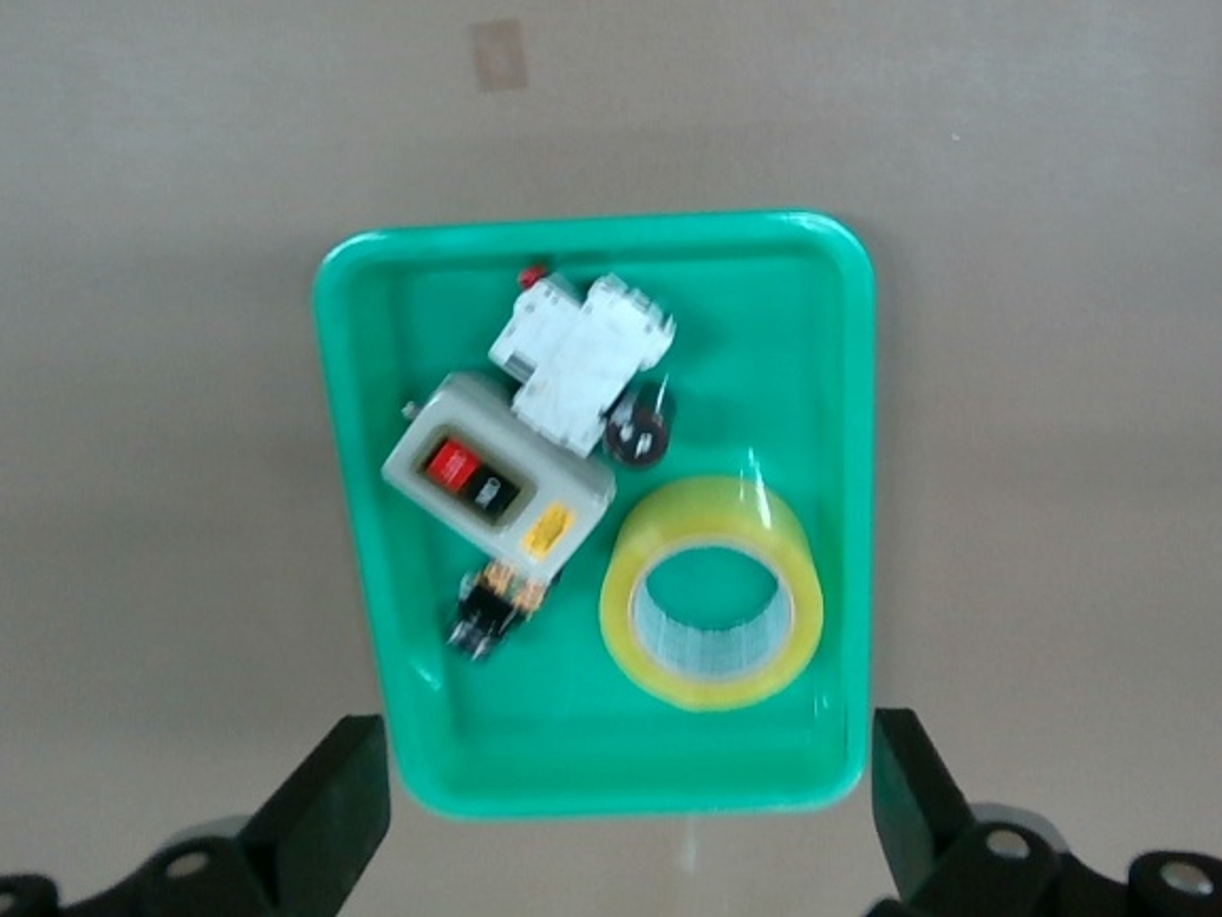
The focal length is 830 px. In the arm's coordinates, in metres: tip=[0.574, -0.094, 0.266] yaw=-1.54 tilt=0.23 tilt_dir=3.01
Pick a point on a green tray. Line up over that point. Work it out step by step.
Green tray: at (539, 727)
Spot straight below the gripper: (683, 376)
Error right in the image: about -0.091 m
Error up in the image: about -0.213 m
Image right, in the arm's axes = (cos(yaw), sin(yaw)) = (cos(-1.54), sin(-1.54)) = (0.031, -1.000)
Image up, in the arm's axes = (-sin(yaw), cos(yaw)) = (1.000, 0.031)
Move = error right * image right + error up * image up = -0.091 * (0.031, -1.000) + (-0.213) * (1.000, 0.031) = (-0.216, 0.084) m
Goal = tip + move = (0.574, -0.094) + (-0.216, 0.084) = (0.358, -0.010) m
Length of the move = sqrt((-0.216)^2 + 0.084^2) = 0.232 m
Already lined up (within 0.02 m)? 0.232 >= 0.02, so no
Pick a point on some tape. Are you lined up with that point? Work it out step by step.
Tape: at (705, 671)
Spot straight below the gripper: (683, 376)
Error right in the image: about 0.008 m
Error up in the image: about -0.147 m
Image right, in the arm's axes = (cos(yaw), sin(yaw)) = (cos(-1.54), sin(-1.54)) = (0.031, -1.000)
Image up, in the arm's axes = (-sin(yaw), cos(yaw)) = (1.000, 0.031)
Move = error right * image right + error up * image up = 0.008 * (0.031, -1.000) + (-0.147) * (1.000, 0.031) = (-0.147, -0.013) m
Goal = tip + move = (0.574, -0.094) + (-0.147, -0.013) = (0.427, -0.107) m
Length of the move = sqrt((-0.147)^2 + (-0.013)^2) = 0.148 m
Lined up (within 0.02 m)? 0.148 >= 0.02, so no
